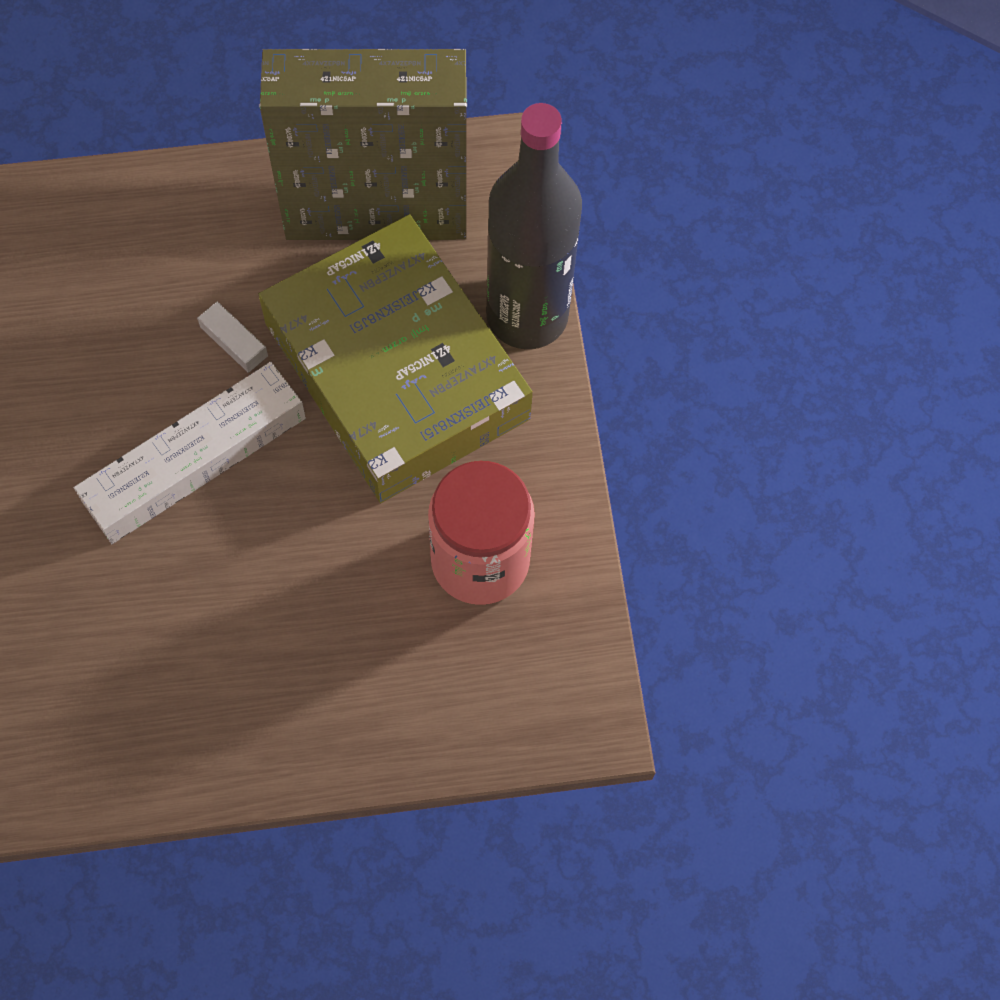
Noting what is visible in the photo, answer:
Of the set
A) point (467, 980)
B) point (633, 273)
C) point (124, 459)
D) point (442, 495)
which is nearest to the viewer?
point (442, 495)

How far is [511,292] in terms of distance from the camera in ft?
4.576

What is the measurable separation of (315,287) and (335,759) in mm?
412

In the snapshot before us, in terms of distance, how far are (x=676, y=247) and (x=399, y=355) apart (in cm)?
118.0

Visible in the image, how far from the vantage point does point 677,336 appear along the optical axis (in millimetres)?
2451

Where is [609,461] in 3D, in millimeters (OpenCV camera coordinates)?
(159, -56, 2373)

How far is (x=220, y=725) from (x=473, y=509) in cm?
28.3

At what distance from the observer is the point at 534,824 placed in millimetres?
2177

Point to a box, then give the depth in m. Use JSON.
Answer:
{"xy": [190, 452], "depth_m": 1.401}

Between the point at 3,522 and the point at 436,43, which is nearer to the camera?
the point at 3,522

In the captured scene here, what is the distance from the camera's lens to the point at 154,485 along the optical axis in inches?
54.70

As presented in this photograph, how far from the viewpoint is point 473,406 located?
1.397 meters

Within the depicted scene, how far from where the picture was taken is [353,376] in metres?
1.406

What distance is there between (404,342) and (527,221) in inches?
7.12

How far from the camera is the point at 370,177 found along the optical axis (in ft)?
4.677

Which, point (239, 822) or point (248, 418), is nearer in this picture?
point (239, 822)

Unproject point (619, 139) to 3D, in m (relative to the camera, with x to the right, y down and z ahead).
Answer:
(0.188, -0.568, 2.578)

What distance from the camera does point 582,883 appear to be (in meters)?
2.149
